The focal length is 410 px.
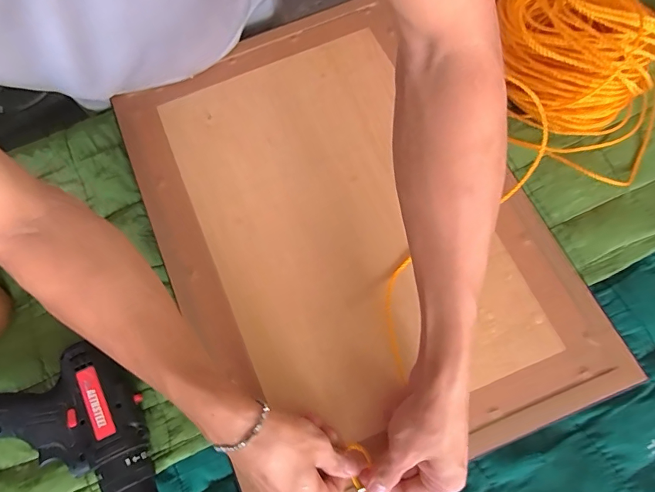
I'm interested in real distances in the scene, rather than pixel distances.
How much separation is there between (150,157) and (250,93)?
14.0 cm

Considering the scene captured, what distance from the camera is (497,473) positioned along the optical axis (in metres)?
0.368

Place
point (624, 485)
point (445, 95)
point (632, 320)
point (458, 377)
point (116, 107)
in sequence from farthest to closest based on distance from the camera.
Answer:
1. point (116, 107)
2. point (632, 320)
3. point (624, 485)
4. point (458, 377)
5. point (445, 95)

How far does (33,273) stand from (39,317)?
16.0cm

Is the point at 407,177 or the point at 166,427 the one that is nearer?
the point at 407,177

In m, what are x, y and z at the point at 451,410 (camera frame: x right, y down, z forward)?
(0.087, 0.118, 0.290)

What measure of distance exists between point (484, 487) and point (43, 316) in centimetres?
46.4

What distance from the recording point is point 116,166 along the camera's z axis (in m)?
0.471

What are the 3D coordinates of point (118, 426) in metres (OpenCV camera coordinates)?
(-0.183, 0.157, 0.328)

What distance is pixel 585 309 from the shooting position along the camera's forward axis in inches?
16.03

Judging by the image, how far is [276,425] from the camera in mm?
277

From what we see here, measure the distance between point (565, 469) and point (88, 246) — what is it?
447mm

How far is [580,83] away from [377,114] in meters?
0.200

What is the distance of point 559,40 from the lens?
17.56 inches

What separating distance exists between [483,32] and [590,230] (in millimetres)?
289

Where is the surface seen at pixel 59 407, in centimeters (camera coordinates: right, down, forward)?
(-23.8, 14.3, 33.0)

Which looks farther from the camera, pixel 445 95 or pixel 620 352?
pixel 620 352

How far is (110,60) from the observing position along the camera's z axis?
302mm

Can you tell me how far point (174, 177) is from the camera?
453 mm

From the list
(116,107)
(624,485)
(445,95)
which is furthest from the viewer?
(116,107)

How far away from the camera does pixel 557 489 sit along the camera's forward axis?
1.193 feet

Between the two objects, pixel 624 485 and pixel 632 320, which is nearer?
pixel 624 485

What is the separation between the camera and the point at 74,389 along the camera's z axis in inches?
13.22
